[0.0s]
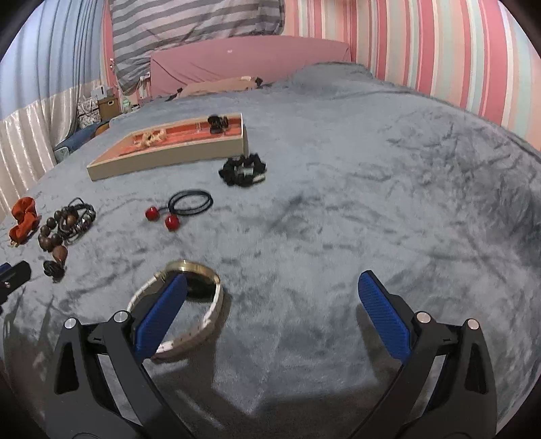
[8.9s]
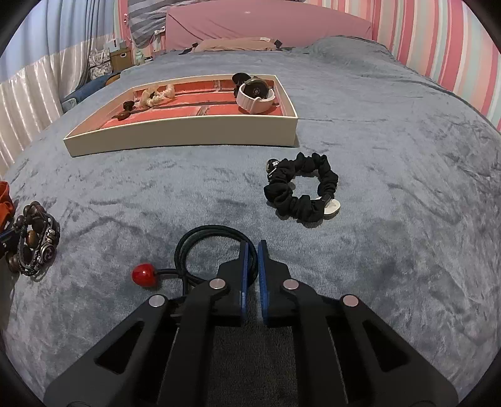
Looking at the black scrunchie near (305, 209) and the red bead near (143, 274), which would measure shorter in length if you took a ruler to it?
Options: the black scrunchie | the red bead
the red bead

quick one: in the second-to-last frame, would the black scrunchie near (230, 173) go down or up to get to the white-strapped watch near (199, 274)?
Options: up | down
down

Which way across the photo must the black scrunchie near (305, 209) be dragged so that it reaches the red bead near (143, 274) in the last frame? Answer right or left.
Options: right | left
left

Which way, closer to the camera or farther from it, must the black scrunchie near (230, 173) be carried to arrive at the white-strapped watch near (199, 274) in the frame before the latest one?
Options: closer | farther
closer

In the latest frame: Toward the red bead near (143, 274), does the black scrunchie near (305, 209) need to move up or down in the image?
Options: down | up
down

